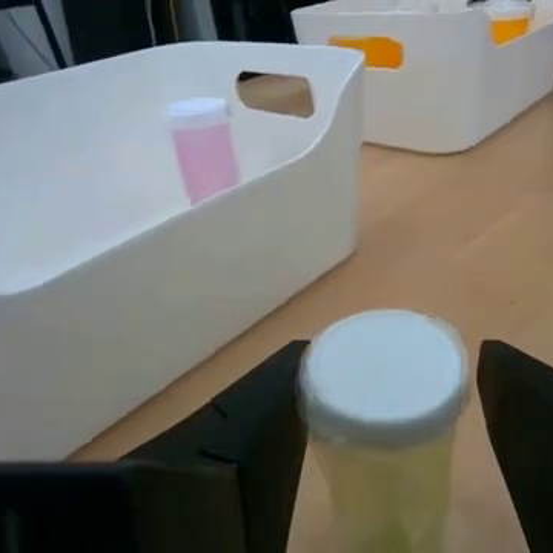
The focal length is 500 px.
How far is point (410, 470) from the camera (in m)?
0.08
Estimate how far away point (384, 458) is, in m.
0.08
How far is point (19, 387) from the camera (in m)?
0.13
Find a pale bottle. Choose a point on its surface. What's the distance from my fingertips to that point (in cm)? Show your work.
Where the fingertips would meet: pixel (388, 368), depth ≈ 11.0 cm
Pale bottle: pixel (383, 403), depth ≈ 7.6 cm
Ahead = object depth − fingertip depth = 7.6 − 11.0 = -3.4 cm
Right of the fingertips ≈ -0.4 cm
Down from the fingertips ≈ -0.1 cm
Distance = √(ahead² + right² + down²) = √((-3.4)² + (-0.4)² + (-0.1)²) = 3.4 cm
